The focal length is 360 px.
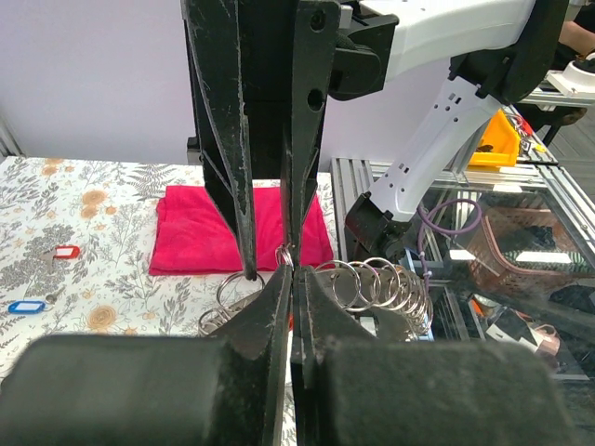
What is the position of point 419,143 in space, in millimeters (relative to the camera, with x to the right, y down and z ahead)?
(158, -111, 475)

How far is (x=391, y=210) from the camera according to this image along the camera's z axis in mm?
507

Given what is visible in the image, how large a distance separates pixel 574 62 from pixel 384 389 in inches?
59.07

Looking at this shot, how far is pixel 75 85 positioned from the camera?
0.716 metres

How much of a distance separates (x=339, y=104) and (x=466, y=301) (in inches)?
18.11

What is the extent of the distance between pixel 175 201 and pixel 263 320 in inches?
25.40

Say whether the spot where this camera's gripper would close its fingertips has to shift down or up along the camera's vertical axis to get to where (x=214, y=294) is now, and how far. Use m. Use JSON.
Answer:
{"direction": "down", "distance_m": 0.088}

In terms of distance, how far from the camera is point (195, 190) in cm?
70.6

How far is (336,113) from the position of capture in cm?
77.9

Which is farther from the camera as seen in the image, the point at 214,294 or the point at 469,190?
the point at 469,190

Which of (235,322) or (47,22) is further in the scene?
(47,22)

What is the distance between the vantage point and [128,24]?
639mm

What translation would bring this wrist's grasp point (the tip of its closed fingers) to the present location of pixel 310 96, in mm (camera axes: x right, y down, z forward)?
(9, -79, 18)

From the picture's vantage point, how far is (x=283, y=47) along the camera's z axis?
0.531ft

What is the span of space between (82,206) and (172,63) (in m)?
0.325

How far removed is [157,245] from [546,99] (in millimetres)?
1219

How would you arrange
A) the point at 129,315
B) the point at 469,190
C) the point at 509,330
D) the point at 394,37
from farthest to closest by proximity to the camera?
the point at 469,190 > the point at 509,330 > the point at 129,315 > the point at 394,37

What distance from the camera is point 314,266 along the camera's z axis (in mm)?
618

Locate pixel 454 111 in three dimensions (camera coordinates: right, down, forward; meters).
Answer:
(0.188, -0.141, 0.438)

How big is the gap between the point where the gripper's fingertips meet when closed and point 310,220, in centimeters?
54.3

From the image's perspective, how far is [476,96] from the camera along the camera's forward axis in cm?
41.9

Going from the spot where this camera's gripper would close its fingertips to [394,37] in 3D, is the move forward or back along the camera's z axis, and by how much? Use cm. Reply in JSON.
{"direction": "forward", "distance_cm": 13.6}

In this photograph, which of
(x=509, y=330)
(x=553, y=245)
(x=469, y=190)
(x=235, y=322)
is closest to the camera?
(x=235, y=322)

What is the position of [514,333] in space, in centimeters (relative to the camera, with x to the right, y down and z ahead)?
(34.5, 17.0, 57.6)

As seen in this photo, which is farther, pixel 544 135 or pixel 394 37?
pixel 544 135

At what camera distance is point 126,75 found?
70.2 cm

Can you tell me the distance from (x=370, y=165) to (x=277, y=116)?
2.276 ft
